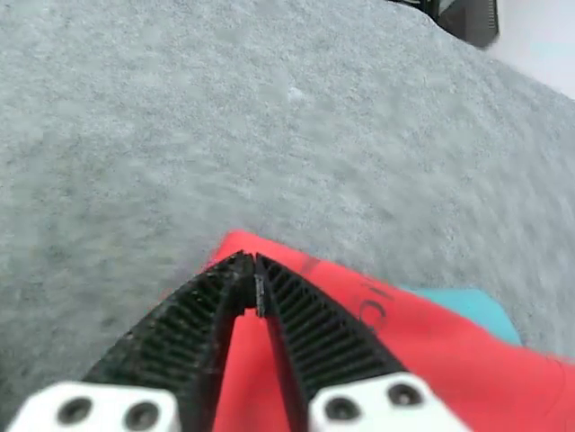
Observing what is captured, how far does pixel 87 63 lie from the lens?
8.12 inches

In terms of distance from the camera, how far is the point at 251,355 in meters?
0.148

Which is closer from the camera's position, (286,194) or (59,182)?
(59,182)

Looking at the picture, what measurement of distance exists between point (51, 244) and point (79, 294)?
0.025m

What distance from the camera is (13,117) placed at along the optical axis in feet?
0.611

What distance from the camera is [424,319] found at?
0.165 m

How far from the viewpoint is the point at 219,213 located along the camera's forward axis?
0.199m

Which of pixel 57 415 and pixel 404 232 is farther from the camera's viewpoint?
pixel 404 232

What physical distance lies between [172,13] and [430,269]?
20.4cm

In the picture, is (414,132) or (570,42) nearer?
(414,132)

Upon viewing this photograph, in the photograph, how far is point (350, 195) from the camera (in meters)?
0.226

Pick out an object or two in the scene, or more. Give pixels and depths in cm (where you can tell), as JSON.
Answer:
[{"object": "red shirt", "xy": [431, 369], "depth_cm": 15.3}, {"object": "teal shirt", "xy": [472, 310]}, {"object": "grey felt table", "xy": [225, 118], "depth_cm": 22.0}]

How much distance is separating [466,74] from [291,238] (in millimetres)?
188

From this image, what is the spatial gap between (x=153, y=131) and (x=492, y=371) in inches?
7.16

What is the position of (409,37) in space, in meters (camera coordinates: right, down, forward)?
(0.087, -0.119, 0.281)

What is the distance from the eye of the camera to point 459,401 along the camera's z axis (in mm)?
148

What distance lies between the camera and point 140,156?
19.8 cm

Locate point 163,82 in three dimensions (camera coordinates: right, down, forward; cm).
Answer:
(-6.3, -6.8, 21.6)
